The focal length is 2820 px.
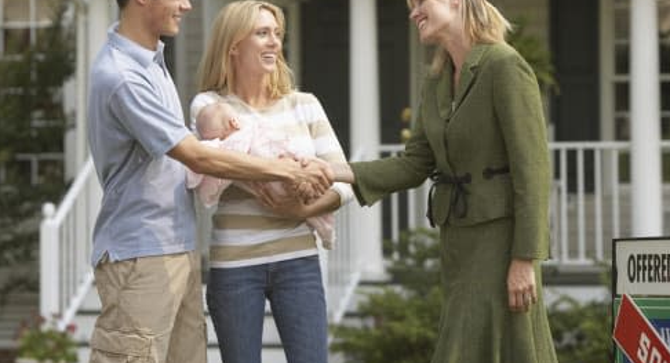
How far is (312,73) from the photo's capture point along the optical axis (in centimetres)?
2428

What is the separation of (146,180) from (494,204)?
1.08 meters

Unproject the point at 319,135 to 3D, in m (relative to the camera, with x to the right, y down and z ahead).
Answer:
(-0.05, -0.15, 9.38)

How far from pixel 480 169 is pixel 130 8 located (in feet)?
3.94

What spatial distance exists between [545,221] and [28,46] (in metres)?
16.3

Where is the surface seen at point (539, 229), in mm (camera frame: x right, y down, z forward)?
(624, 147, 8584)

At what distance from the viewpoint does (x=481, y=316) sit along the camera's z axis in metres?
8.75

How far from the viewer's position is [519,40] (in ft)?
70.9

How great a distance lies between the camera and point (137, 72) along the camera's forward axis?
8524 mm

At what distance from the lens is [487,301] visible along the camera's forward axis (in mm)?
8753

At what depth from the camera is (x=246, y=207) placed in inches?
356

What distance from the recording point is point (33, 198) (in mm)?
23583

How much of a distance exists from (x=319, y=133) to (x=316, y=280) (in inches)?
21.0

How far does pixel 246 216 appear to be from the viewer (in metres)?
9.03

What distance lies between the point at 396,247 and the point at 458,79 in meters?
11.1

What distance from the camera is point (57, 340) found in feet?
63.3

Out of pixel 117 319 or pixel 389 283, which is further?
pixel 389 283

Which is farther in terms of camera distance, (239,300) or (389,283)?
(389,283)

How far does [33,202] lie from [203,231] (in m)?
3.12

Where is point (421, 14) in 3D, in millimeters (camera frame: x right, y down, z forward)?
(274, -530, 8957)

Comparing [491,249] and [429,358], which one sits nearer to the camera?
[491,249]
